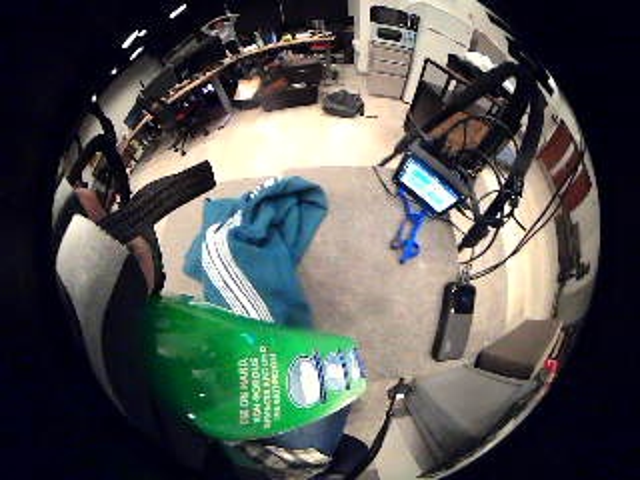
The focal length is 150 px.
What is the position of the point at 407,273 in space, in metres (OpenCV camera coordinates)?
(0.149, 0.076, 0.248)

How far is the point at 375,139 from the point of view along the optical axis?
40.94 inches

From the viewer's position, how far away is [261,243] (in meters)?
0.223

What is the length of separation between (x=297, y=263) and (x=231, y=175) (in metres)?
1.227

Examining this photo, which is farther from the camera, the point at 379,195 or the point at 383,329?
the point at 379,195

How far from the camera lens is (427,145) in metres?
0.199

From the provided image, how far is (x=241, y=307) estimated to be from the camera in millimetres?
207

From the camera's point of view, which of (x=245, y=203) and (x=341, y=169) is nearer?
(x=245, y=203)

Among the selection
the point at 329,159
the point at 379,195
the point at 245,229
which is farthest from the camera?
the point at 329,159

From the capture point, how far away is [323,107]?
1180 mm

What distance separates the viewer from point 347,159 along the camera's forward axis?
1.000 meters

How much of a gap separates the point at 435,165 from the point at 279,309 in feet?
1.102

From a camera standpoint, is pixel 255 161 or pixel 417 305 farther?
pixel 255 161

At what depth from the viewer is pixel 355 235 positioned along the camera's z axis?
0.279 metres

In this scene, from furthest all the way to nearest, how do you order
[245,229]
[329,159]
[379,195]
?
1. [329,159]
2. [379,195]
3. [245,229]

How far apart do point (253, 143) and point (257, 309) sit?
148.1cm

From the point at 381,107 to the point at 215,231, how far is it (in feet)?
5.830

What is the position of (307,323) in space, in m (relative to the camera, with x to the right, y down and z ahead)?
(-0.028, 0.148, 0.219)

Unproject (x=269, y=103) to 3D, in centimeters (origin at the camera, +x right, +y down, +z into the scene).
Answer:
(-59.3, -137.0, 122.9)

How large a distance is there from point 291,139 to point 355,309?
1.330 meters

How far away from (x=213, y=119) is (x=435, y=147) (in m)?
2.762

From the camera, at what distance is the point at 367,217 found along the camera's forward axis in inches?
11.35

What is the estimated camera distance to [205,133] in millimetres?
1413
